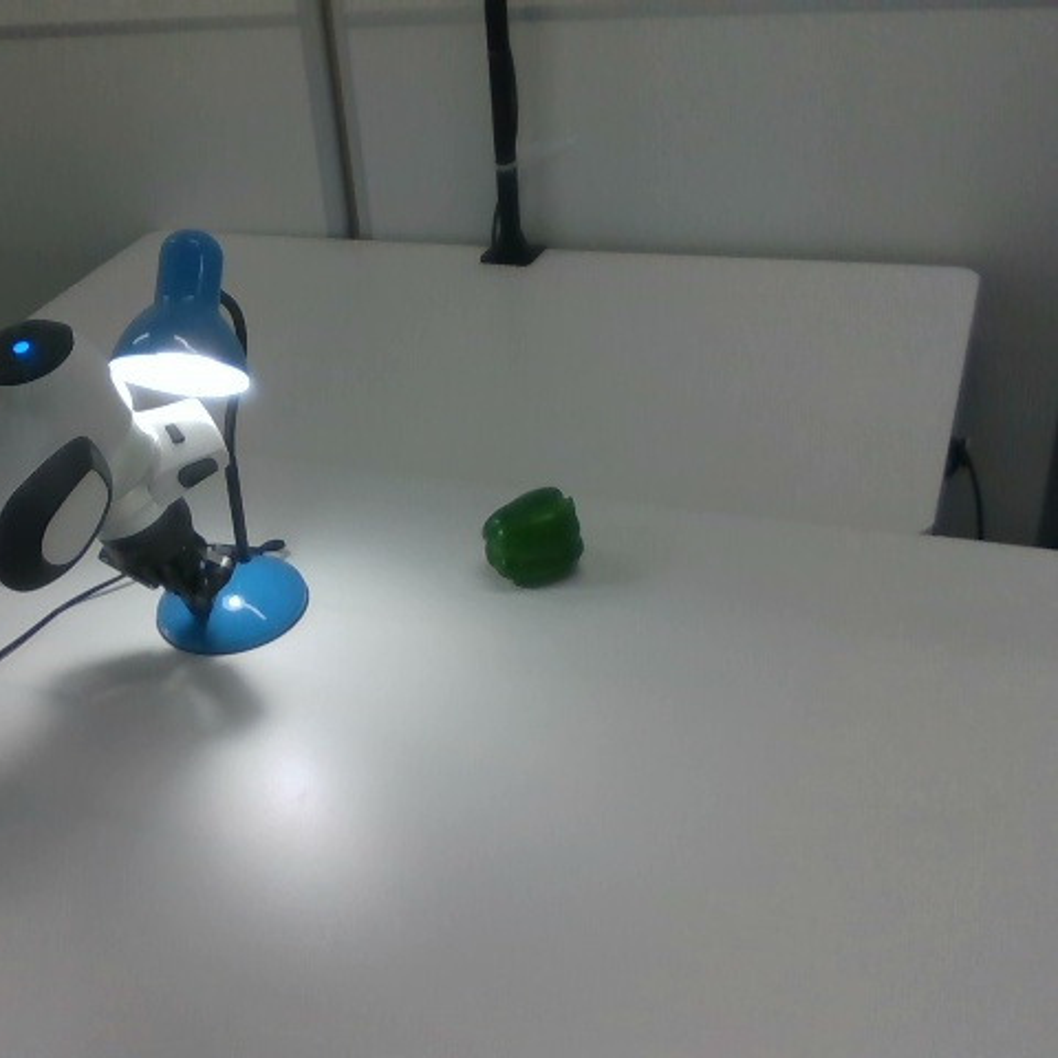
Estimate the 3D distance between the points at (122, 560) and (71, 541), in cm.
15.6
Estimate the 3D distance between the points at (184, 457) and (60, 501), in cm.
13.8
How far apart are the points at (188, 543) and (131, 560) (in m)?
0.048
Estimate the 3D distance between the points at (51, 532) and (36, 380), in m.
0.100
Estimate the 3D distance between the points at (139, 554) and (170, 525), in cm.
3.3
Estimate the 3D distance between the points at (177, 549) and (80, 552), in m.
0.154
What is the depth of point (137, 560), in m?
1.051
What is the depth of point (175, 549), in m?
1.057
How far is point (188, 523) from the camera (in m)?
1.065
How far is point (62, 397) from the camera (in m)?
0.886
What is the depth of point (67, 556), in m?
0.905
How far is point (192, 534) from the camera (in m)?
1.072
